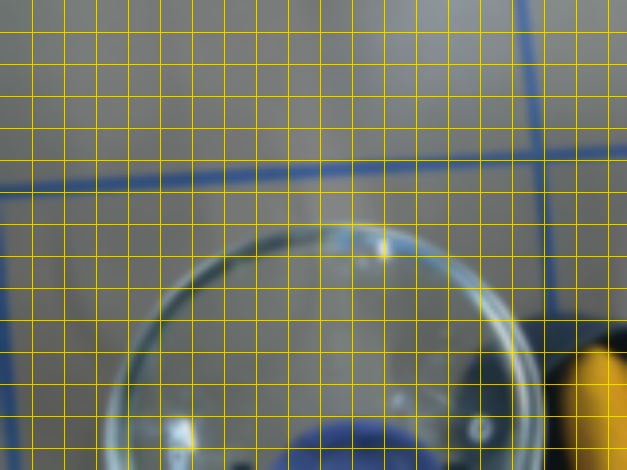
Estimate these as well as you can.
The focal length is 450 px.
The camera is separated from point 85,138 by 32.6cm.
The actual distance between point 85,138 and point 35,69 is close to 6.1cm.
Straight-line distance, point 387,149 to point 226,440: 22.6cm.
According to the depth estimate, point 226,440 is 22.0cm from the camera.
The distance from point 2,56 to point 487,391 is 38.2cm.
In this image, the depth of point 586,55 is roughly 35.2cm.
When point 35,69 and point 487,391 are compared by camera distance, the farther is point 35,69.
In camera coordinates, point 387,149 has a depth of 34.1cm.
